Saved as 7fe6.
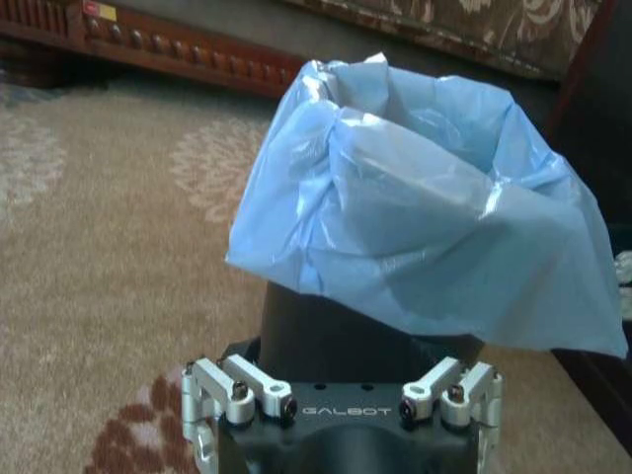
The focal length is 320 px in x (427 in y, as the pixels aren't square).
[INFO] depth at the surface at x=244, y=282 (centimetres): 48
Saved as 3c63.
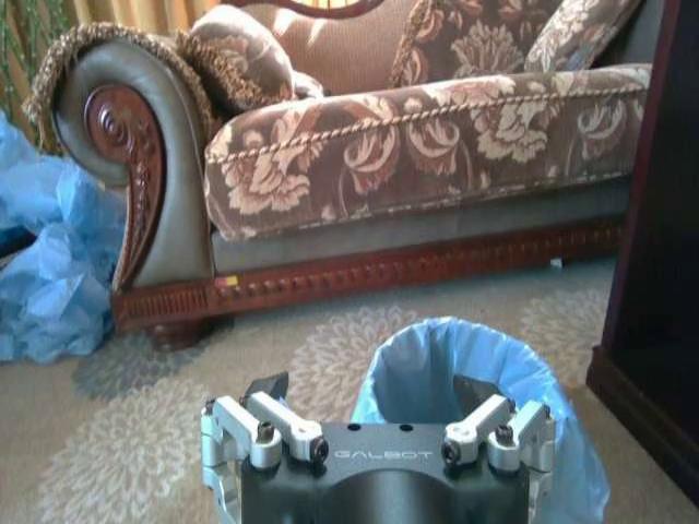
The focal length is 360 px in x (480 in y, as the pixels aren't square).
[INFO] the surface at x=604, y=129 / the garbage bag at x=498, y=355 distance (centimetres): 72
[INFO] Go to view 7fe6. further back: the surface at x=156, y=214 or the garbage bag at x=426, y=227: surface at x=156, y=214
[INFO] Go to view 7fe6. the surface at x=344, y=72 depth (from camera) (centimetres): 31
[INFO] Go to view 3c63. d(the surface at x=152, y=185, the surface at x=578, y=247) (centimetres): 119
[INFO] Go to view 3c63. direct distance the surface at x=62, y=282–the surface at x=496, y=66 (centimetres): 156
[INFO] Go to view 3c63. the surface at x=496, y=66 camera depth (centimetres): 141
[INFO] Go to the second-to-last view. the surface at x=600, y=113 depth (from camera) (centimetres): 54
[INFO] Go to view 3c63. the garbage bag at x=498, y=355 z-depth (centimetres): 48
